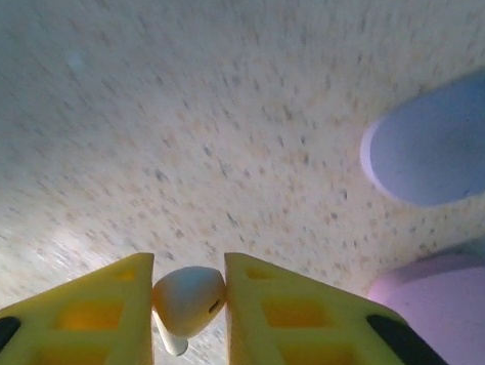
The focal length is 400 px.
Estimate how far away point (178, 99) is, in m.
0.192
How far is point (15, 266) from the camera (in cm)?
20.9
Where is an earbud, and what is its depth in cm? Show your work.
Position in the image: (188, 296)
Edges: (158, 281), (208, 324)
Size in pixels = sqrt((208 - 158)^2 + (324 - 281)^2) = 66 px
Physical size: about 1.3 cm
Depth = focal length * physical size / size in pixels = 400 * 1.3 / 66 = 7.9 cm
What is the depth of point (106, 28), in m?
0.200
